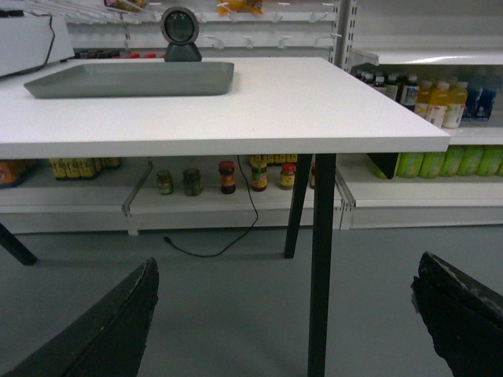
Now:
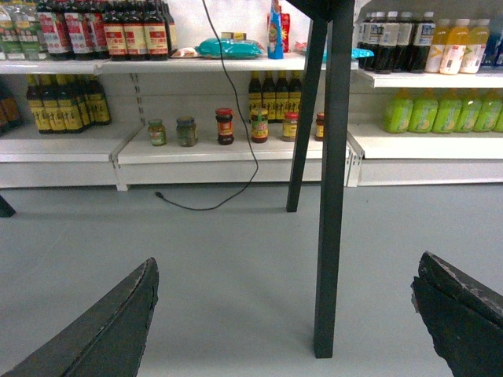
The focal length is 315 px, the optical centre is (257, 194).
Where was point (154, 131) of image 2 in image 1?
[163, 182]
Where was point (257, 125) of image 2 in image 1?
[257, 176]
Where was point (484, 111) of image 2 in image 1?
[466, 157]
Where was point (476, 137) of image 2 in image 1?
[460, 181]
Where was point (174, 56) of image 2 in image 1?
hidden
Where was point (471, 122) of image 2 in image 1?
[455, 167]
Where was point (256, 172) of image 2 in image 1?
[257, 219]
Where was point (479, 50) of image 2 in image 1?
[458, 109]
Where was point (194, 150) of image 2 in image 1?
[200, 200]
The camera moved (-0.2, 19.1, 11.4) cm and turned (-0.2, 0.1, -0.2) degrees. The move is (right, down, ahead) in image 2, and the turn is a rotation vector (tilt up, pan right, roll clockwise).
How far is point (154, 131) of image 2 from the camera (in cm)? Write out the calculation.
Match in image 1: (163, 182)
Lens distortion: small
Corrected for the turn = (163, 182) rotated by (0.2, -0.1, 0.2) degrees = (162, 181)
Disparity in y = 181 − 131 = 50 px
Pixels from centre = 181 − 194 = -13 px
Depth = (focal length × move down − pixels from centre × move ahead) / disparity = (315 × 19.1 − (-13) × 11.4) / 50 = (6016.5 − (-148.2)) / 50 = 6164.7 / 50 = 123.3 cm
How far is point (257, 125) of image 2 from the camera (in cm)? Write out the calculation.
Match in image 1: (257, 176)
Lens distortion: small
Corrected for the turn = (257, 176) rotated by (0.2, -0.1, 0.2) degrees = (257, 175)
Disparity in y = 175 − 125 = 50 px
Pixels from centre = 175 − 194 = -19 px
Depth = (focal length × move down − pixels from centre × move ahead) / disparity = (315 × 19.1 − (-19) × 11.4) / 50 = (6016.5 − (-216.6)) / 50 = 6233.1 / 50 = 124.7 cm
